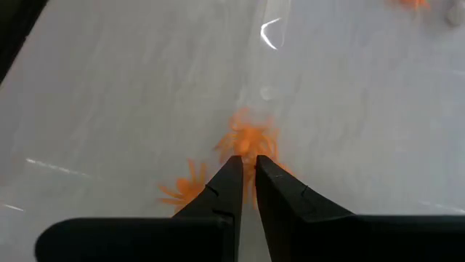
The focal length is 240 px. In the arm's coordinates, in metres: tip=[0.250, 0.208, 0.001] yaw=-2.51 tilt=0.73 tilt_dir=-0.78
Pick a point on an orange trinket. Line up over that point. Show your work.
Orange trinket: pixel (248, 138)
Spot straight below the gripper: (254, 172)
Gap right in the image ≈ -0.003 m
Gap up in the image ≈ 0.017 m
Image right, in the arm's axes = (cos(yaw), sin(yaw)) = (cos(-2.51), sin(-2.51)) = (-0.807, -0.590)
Image up, in the arm's axes = (-sin(yaw), cos(yaw)) = (0.590, -0.807)
Move = gap right * image right + gap up * image up = -0.003 * (-0.807, -0.590) + 0.017 * (0.590, -0.807) = (0.012, -0.012) m
New position = tip + move = (0.250, 0.208) + (0.012, -0.012) = (0.262, 0.196) m
Distance to move = sqrt(0.012^2 + (-0.012)^2) = 0.017 m
Lined up already (within 0.02 m)? 0.017 < 0.02, so yes
